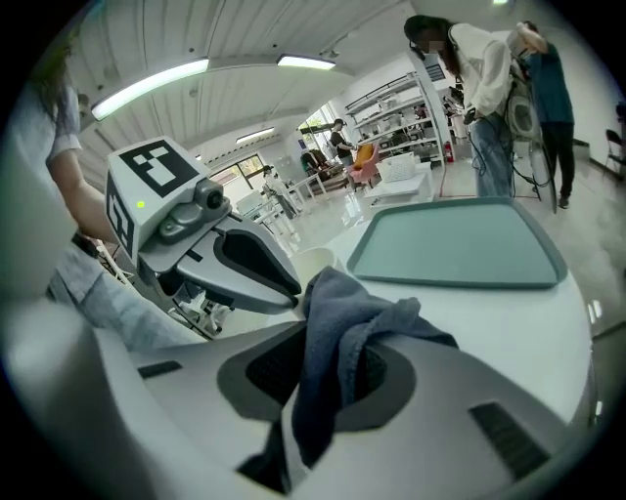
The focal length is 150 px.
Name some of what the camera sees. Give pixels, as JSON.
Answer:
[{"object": "dark blue cloth", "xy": [364, 311]}]

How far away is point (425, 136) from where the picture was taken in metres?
2.071

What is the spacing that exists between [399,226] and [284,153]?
534.3 centimetres

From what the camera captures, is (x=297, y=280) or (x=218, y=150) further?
(x=218, y=150)

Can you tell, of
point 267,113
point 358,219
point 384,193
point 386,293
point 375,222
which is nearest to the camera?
point 386,293

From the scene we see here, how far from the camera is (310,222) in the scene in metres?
2.942

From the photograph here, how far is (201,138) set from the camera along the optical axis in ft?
7.486

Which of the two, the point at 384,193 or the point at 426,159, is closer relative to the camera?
the point at 384,193

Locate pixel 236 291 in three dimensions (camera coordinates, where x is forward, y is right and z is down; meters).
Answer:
(0.102, -0.061, 0.033)

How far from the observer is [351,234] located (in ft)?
1.219

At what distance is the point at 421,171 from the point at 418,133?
6.674 feet

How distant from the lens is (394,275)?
8.27 inches

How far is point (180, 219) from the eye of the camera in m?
0.090

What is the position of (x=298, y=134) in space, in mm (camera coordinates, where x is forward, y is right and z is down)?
(4020, -584, -3630)

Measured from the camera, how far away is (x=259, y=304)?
0.110 meters

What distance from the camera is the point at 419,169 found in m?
1.233

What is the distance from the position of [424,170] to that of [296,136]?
14.382 feet

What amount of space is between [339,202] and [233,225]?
3091mm
